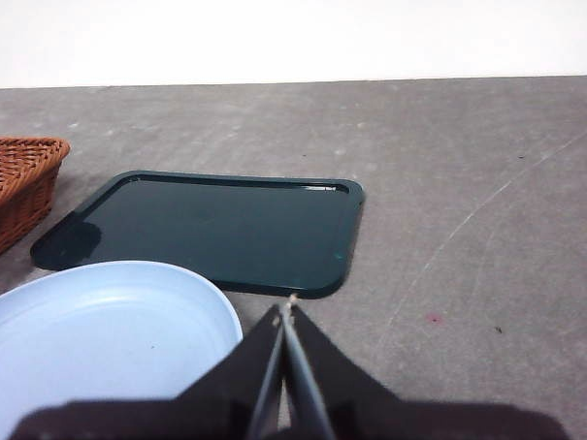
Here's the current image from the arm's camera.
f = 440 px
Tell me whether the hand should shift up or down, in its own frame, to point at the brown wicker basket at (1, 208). down
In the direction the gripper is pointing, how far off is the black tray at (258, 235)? roughly 22.2 centimetres
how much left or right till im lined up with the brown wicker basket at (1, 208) left: 22.4 centimetres
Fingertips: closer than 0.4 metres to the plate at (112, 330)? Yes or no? yes
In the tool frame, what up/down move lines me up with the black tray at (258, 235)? down: 6.2 centimetres
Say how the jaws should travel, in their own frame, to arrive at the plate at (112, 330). left: 11.6 centimetres, down: 9.8 centimetres, forward: 13.8 centimetres
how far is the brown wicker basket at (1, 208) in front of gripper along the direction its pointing roughly 21.8 centimetres
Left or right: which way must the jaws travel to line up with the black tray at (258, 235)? left
